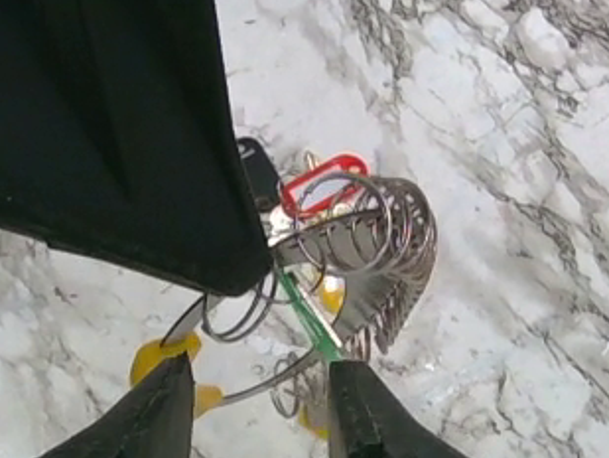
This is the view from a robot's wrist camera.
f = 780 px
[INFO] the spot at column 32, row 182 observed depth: 11.7 centimeters
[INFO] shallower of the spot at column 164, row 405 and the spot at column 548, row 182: the spot at column 164, row 405
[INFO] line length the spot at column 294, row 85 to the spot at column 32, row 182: 33.0 centimeters
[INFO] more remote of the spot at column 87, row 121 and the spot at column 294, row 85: the spot at column 294, row 85
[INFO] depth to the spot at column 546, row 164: 39.5 centimeters
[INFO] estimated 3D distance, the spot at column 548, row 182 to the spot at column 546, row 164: 1.0 centimeters
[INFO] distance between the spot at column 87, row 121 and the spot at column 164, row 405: 4.6 centimeters
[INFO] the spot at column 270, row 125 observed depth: 43.0 centimeters
